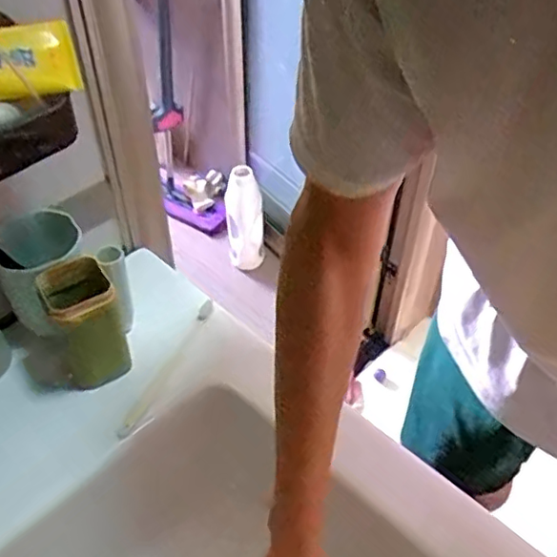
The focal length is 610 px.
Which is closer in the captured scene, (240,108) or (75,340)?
(75,340)

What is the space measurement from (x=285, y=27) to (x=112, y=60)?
0.93 meters

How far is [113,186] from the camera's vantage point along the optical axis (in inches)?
24.68

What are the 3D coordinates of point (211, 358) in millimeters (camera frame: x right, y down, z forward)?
(-66, 78, 588)

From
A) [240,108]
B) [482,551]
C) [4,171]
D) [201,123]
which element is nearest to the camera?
[4,171]

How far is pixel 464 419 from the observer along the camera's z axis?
0.63m

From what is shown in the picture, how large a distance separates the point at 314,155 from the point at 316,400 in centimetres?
17.3

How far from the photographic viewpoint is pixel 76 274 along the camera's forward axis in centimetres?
52.6

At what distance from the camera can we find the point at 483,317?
1.664ft

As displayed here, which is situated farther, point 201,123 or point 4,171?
point 201,123

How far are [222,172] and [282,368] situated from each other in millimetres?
1480

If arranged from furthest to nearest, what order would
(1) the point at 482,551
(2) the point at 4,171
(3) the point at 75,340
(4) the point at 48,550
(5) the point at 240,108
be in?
(5) the point at 240,108 → (1) the point at 482,551 → (3) the point at 75,340 → (4) the point at 48,550 → (2) the point at 4,171

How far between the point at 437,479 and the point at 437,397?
5.14 inches

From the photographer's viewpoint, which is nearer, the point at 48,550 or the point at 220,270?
the point at 48,550

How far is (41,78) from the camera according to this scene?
0.41 m

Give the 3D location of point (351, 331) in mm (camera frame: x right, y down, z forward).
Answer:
(52, 38, 436)

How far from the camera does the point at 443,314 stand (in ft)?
1.83

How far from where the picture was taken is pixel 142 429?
1.774 feet

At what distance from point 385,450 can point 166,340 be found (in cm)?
30.9

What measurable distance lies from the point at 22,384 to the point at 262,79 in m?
1.04

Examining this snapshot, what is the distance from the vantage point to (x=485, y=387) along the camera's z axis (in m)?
0.52

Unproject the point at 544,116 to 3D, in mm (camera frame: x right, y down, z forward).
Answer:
(113, -69, 261)

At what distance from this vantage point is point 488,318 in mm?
496
